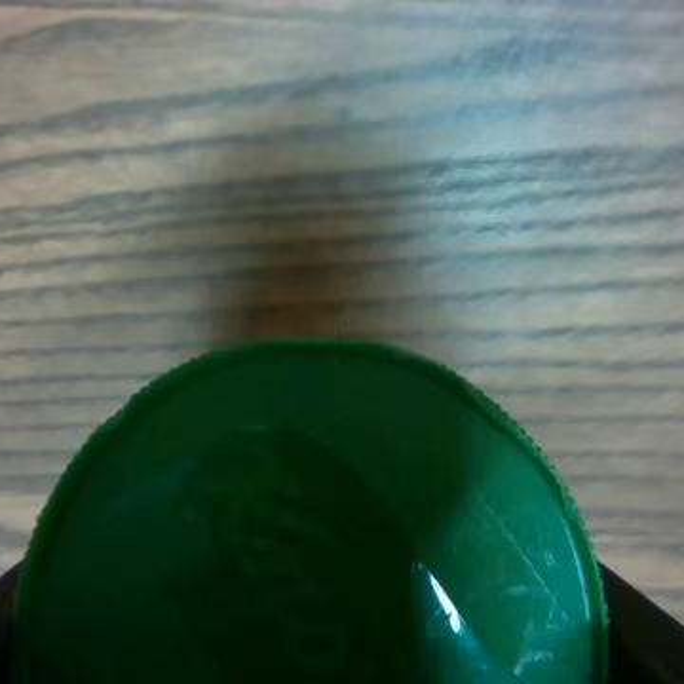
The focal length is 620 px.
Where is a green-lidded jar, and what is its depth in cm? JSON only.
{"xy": [310, 529], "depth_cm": 6.4}
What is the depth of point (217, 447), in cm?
6.6
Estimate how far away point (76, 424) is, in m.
0.159
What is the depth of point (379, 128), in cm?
14.2
